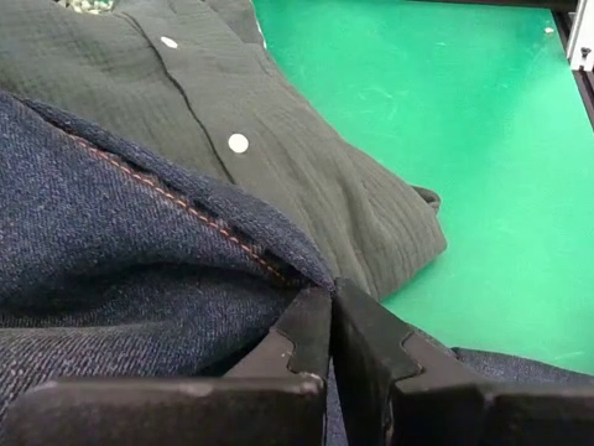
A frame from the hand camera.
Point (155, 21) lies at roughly 0.266m from the camera.
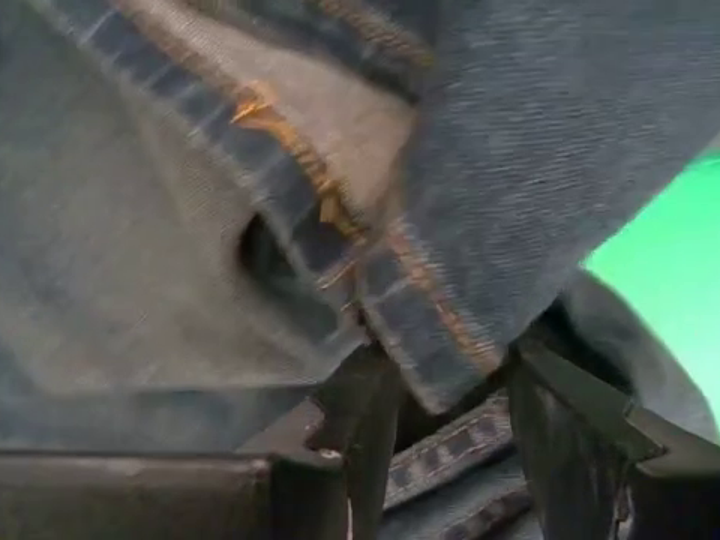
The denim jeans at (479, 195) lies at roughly 0.091m from the camera.
